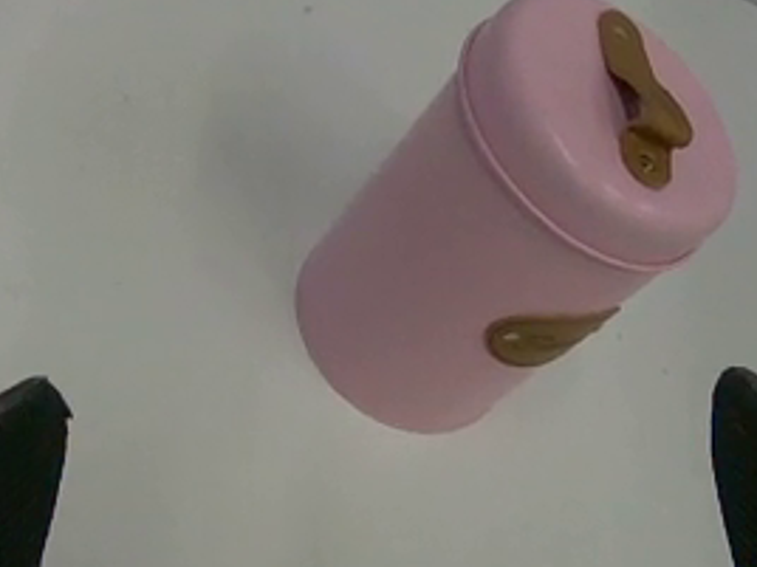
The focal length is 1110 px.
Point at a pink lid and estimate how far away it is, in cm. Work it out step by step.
Position in the image: (538, 91)
Edge pixels: (492, 20), (707, 235)
Size in pixels = √((707 − 492)² + (235 − 20)²) = 304 px
Actual size ≈ 10.1 cm
Depth = focal length × actual size / size in pixels = 1110 × 10.1 / 304 = 36.9 cm
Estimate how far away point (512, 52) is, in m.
0.363
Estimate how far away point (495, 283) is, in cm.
38.7
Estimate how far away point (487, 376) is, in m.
0.425
